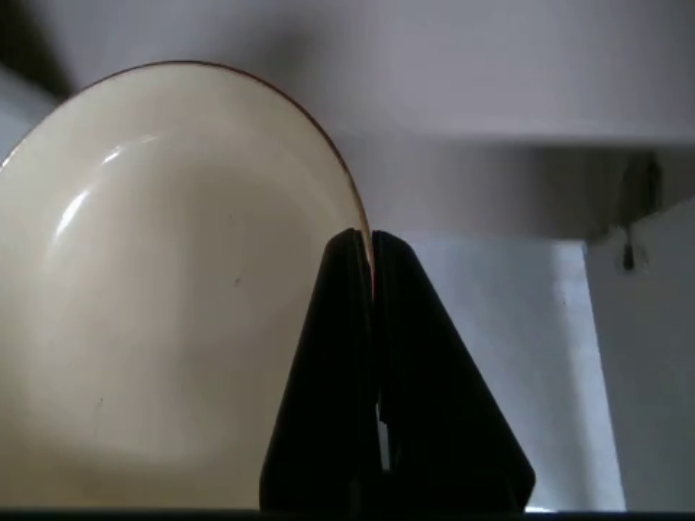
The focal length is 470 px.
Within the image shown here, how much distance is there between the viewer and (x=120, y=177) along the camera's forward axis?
0.174 m

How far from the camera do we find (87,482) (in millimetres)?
157

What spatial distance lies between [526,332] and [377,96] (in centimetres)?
43.8

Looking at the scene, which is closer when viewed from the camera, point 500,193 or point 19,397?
point 19,397

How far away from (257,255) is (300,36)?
0.191 meters

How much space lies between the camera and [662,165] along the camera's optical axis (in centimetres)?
38.2

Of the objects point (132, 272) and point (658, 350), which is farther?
point (658, 350)

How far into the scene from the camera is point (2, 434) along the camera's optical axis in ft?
0.509

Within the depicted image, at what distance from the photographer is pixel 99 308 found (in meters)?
0.174

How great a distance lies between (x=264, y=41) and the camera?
0.299 m

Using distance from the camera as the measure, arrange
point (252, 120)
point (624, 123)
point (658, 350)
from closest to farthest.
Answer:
point (252, 120)
point (624, 123)
point (658, 350)

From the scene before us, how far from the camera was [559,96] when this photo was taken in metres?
0.263

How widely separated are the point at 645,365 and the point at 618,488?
0.872 feet

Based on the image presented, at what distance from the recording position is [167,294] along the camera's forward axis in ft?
0.565

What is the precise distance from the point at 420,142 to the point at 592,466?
53.2 cm

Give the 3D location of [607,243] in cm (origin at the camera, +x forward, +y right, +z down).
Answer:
(49.7, 27.1, -1.8)

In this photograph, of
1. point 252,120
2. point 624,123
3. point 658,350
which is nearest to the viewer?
point 252,120

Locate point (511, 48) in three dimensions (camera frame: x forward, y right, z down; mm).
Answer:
(270, 94, -121)

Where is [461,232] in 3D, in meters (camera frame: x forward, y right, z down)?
(0.531, 0.127, -0.032)

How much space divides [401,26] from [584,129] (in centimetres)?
12.1

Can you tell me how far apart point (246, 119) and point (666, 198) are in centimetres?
35.6

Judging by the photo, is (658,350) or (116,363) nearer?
(116,363)

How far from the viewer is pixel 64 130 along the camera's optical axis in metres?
0.165
